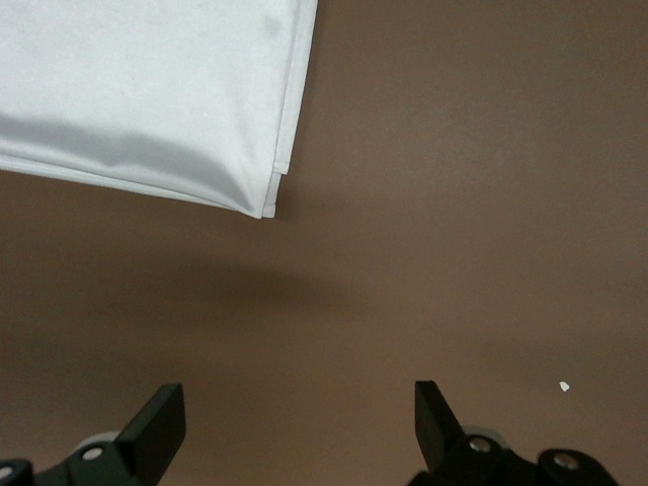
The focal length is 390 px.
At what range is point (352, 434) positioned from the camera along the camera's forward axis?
373 millimetres

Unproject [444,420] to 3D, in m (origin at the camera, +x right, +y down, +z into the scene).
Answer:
(0.036, 0.054, 0.118)

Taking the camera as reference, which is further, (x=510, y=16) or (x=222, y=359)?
(x=222, y=359)

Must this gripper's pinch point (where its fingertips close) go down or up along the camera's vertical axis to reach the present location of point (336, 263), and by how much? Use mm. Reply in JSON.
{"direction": "up", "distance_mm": 43}

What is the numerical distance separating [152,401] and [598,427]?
409 mm

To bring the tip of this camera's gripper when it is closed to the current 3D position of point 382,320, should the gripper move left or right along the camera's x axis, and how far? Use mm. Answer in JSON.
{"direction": "right", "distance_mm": 61}

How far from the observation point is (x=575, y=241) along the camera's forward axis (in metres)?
0.334

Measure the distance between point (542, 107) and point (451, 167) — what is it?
0.086m

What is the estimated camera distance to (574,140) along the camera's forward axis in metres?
0.318

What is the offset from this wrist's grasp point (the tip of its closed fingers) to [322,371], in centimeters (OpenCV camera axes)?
(0.7, 5.7, 19.8)

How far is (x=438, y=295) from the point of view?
1.135 ft

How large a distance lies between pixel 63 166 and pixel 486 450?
0.368 metres

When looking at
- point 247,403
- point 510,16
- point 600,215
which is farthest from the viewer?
point 247,403

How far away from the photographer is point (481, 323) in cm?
35.0

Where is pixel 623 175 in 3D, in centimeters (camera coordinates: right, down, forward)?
(24.6, -5.7, 32.2)

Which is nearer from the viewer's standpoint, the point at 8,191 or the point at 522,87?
the point at 522,87

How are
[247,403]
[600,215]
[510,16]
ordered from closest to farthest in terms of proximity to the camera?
1. [510,16]
2. [600,215]
3. [247,403]

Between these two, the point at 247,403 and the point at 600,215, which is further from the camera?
the point at 247,403

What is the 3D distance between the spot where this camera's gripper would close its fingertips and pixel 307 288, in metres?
0.186

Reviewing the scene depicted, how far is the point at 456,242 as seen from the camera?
337 millimetres

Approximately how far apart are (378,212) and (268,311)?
0.131 m

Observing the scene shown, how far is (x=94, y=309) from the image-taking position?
35.7cm

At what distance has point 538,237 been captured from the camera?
33.4cm

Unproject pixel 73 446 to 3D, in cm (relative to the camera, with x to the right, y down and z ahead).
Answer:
(-24.9, 19.9, 38.3)

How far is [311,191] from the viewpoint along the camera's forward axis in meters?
0.333

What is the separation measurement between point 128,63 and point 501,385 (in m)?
0.428

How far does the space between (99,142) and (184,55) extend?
0.332 feet
